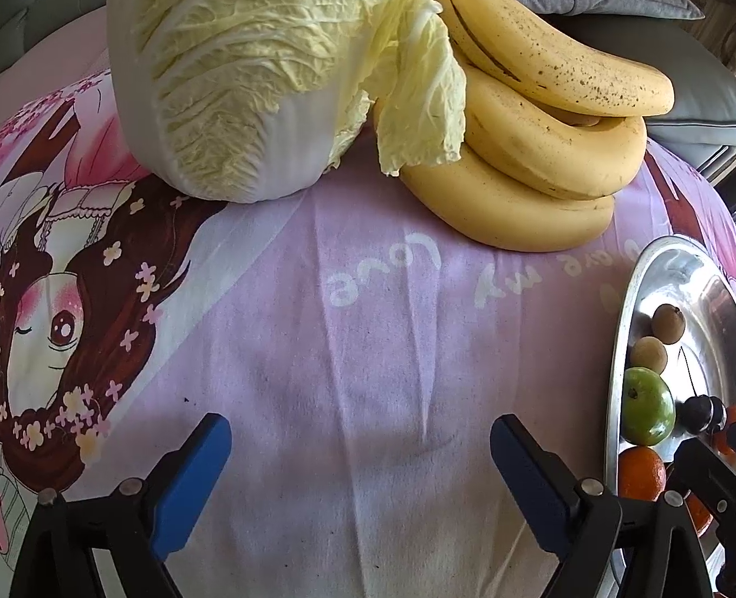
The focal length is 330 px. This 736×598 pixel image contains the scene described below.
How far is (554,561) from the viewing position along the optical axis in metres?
0.10

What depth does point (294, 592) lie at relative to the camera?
0.09 metres

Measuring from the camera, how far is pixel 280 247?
5.75 inches

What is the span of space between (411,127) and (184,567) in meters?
0.18

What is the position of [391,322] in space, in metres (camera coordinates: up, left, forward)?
(-0.010, -0.010, 0.139)

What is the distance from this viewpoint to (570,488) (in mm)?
63

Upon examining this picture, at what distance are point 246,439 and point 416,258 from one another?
10.7cm

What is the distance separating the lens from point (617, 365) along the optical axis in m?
0.11

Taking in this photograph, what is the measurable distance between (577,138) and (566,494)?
14.4cm

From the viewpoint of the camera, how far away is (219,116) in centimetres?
8.2

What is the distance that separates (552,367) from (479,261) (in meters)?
0.06

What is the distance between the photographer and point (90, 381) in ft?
0.37

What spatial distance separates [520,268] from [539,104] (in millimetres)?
86

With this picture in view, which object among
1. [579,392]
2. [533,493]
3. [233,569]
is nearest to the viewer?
[533,493]

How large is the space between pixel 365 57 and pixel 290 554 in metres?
0.17

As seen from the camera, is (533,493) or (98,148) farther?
(98,148)

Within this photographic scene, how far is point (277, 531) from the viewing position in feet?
0.34

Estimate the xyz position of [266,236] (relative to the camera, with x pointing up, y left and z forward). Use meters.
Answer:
(0.029, 0.047, 0.148)

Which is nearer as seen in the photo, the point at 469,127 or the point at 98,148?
the point at 469,127

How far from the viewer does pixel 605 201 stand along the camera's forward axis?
0.16 meters

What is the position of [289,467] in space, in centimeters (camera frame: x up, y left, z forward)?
(-6.5, 3.0, 11.4)

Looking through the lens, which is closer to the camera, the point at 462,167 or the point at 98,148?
the point at 462,167

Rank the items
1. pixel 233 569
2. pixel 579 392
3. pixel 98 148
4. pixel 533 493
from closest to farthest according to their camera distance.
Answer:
pixel 533 493
pixel 233 569
pixel 579 392
pixel 98 148
